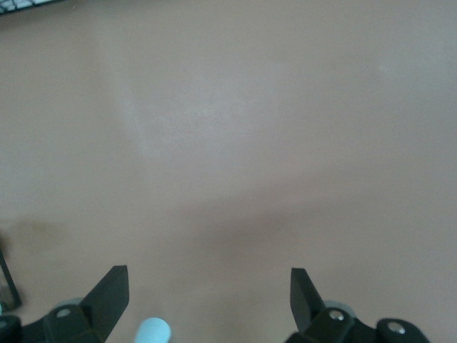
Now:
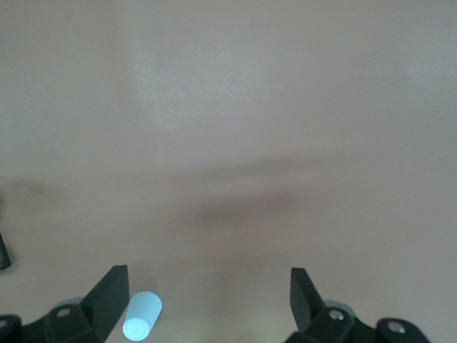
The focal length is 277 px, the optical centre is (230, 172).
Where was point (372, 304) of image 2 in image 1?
[387, 307]
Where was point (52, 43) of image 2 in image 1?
[42, 92]
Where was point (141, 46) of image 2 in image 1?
[121, 82]
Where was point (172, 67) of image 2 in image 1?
[151, 97]
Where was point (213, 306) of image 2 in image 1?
[222, 327]
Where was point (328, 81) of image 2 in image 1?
[302, 87]
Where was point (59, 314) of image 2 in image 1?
on the gripper
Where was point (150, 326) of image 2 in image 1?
out of view
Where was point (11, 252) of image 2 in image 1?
[20, 291]
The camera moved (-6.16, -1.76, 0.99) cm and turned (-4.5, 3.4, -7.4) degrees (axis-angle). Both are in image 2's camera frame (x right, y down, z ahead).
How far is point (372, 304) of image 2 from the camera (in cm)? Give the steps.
Same point in image 1: (387, 307)
Lens distortion: small
Corrected for the turn = (387, 307) rotated by (4.5, -3.4, 7.4) degrees = (345, 294)
Disparity in x = 345 - 372 = -27 px
Pixels from centre = 345 - 230 = 115 px
Depth = (focal length * move right - pixels from centre * move ahead) / disparity = (277 * (-6.16) - 115 * 0.99) / (-27) = (-1706.32 - 113.85) / (-27) = -1820.17 / (-27) = 67.4 cm
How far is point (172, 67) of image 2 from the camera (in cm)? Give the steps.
Same point in image 1: (151, 97)
Lens distortion: small
Corrected for the turn = (151, 97) rotated by (4.5, -3.4, 7.4) degrees = (143, 60)
Disparity in x = 143 - 172 = -29 px
Pixels from centre = 143 - 230 = -87 px
Depth = (focal length * move right - pixels from centre * move ahead) / disparity = (277 * (-6.16) - (-87) * 0.99) / (-29) = (-1706.32 - (-86.13)) / (-29) = -1620.19 / (-29) = 55.9 cm
